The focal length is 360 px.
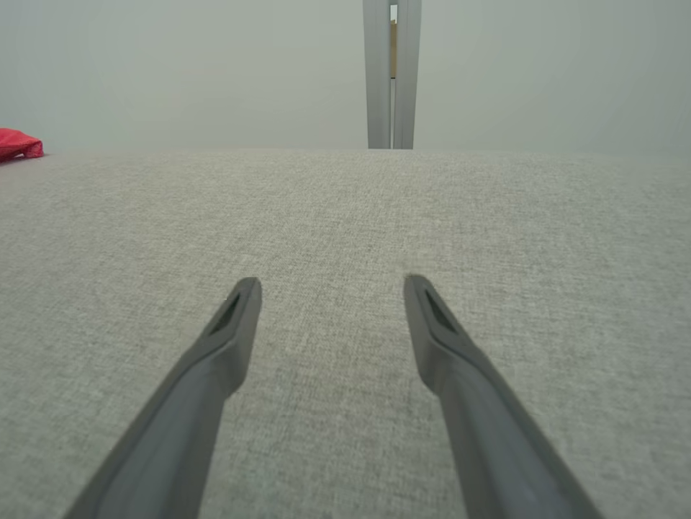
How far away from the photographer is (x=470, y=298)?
0.450 ft

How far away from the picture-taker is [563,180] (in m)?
0.214

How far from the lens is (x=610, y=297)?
0.134m

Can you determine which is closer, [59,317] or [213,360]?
[213,360]

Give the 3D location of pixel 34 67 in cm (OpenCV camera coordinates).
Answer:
(-64.3, -40.0, 66.4)

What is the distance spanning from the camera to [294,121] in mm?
608

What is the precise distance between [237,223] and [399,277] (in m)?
0.097

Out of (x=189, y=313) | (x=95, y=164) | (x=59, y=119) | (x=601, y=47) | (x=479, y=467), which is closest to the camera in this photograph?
(x=479, y=467)

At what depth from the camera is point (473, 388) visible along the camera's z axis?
0.073 m

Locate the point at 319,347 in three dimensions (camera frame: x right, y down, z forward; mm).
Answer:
(-9, 31, 124)

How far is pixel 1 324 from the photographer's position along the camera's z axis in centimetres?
14.3

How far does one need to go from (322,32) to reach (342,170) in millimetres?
385

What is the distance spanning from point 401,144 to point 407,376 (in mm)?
530

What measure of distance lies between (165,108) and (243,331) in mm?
717

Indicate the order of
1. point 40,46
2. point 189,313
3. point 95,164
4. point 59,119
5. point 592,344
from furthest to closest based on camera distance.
point 59,119 > point 40,46 > point 95,164 > point 189,313 > point 592,344

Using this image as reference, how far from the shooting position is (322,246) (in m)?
0.170

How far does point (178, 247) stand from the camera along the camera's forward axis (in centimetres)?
17.8

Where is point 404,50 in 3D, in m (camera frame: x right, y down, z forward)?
(0.083, -0.297, 0.507)

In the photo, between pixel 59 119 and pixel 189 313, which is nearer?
pixel 189 313

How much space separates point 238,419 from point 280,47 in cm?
58.1

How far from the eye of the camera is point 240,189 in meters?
0.232

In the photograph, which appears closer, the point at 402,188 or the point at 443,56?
the point at 402,188

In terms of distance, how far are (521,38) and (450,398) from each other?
0.539 m
